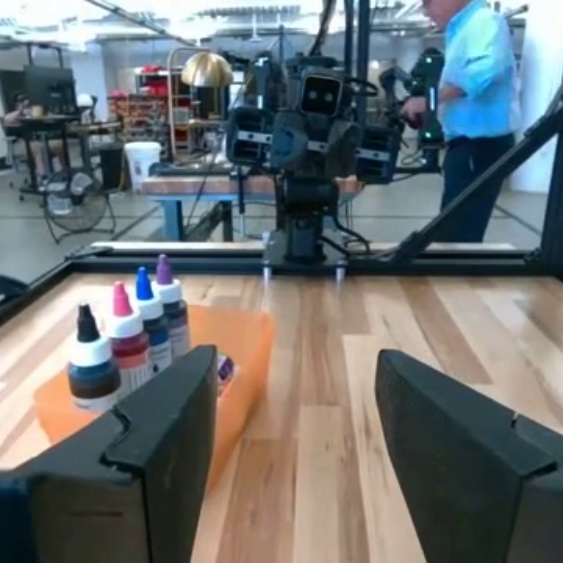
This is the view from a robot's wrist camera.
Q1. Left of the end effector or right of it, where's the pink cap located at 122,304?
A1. The pink cap located at 122,304? left.

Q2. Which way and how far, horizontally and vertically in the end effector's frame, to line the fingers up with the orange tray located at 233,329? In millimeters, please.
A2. Move 36 mm left and 143 mm down.

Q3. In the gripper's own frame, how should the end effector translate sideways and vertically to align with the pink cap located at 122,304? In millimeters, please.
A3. Shift 113 mm left and 86 mm down.

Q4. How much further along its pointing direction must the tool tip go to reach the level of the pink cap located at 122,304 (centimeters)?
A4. 25.3 cm more.

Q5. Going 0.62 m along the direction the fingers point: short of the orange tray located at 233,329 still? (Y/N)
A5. N

